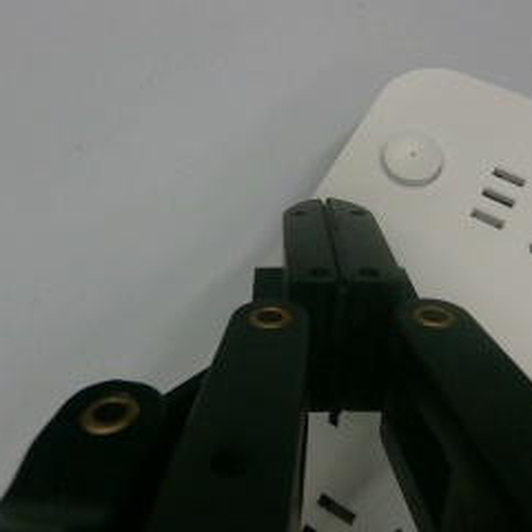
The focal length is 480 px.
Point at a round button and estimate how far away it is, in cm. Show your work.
Location: (413, 156)
Edges: (384, 159), (442, 159)
Apparent size = 442 - 384 = 58 px
True size ≈ 1.4 cm
Depth = focal length * true size / apparent size = 480 * 1.4 / 58 = 11.6 cm
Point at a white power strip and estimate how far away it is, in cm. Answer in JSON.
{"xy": [497, 185], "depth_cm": 11.9}
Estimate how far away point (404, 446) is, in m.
0.077
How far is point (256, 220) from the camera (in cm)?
15.7
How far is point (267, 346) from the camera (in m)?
0.070
